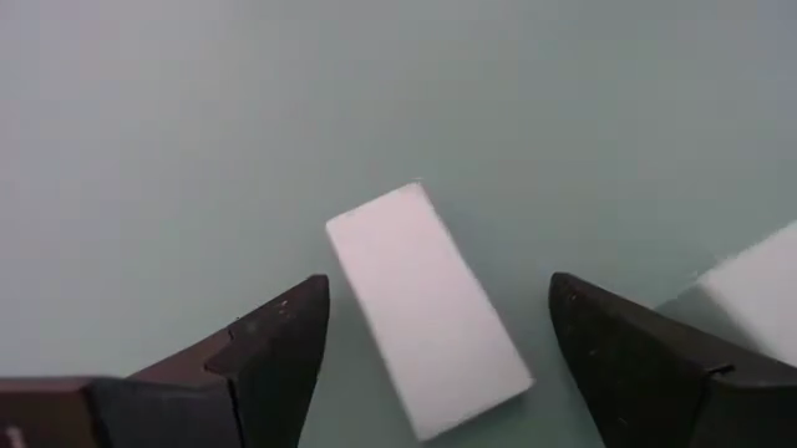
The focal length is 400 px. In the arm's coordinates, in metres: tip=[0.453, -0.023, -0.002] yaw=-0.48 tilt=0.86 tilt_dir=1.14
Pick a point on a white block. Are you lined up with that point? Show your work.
White block: at (424, 305)
Spot straight below the gripper: (439, 298)
Gap right in the picture ≈ -0.004 m
Gap up in the picture ≈ -0.007 m
Picture right, in the arm's axes = (cos(yaw), sin(yaw)) = (cos(-0.48), sin(-0.48)) = (0.887, -0.462)
Picture up, in the arm's axes = (-sin(yaw), cos(yaw)) = (0.462, 0.887)
Move = gap right · picture right + gap up · picture up = -0.004 · (0.887, -0.462) + (-0.007) · (0.462, 0.887) = (-0.007, -0.004) m
Goal = tip + move = (0.453, -0.023) + (-0.007, -0.004) = (0.446, -0.027) m
Distance to move = √((-0.007)² + (-0.004)²) = 0.008 m
Lined up (within 0.02 m)? 0.008 < 0.02, so yes
